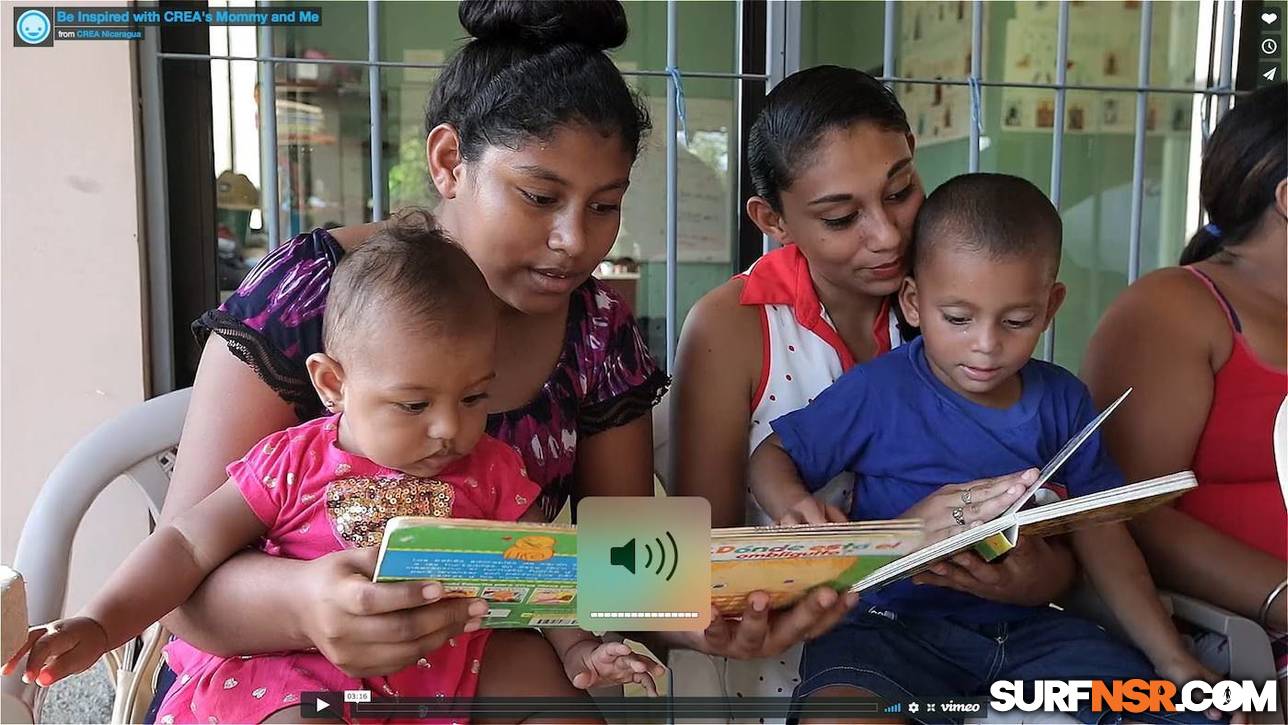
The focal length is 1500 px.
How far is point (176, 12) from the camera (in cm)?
187.5
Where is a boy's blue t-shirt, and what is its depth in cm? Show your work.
Pixel: (939, 451)
Opposite edges: (787, 451), (1107, 453)
Size in the image = sqrt((1107 - 787)**2 + (453 - 451)**2) = 320 px
Actual size ~ 30.1 cm
Distance = focal length * actual size / size in the image = 1500 * 30.1 / 320 = 141.1 cm
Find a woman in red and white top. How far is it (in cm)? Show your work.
Pixel: (821, 329)
Opposite edges: (795, 684), (805, 71)
Size in the image = sqrt((805 - 795)**2 + (684 - 71)**2) = 613 px
Actual size ~ 60.3 cm
Distance = focal length * actual size / size in the image = 1500 * 60.3 / 613 = 147.6 cm
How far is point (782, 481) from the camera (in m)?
1.398
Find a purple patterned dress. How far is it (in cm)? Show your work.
Pixel: (537, 426)
Opposite edges: (205, 314), (653, 403)
Size in the image = sqrt((653 - 205)**2 + (403 - 314)**2) = 457 px
Actual size ~ 41.4 cm
Distance = focal length * actual size / size in the image = 1500 * 41.4 / 457 = 135.9 cm
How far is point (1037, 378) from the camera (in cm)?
143.8
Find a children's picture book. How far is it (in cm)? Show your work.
Pixel: (549, 563)
Opposite edges: (379, 567), (920, 544)
Size in the image = sqrt((920 - 379)**2 + (567 - 544)**2) = 541 px
Actual size ~ 40.4 cm
Distance = focal length * actual size / size in the image = 1500 * 40.4 / 541 = 112.0 cm
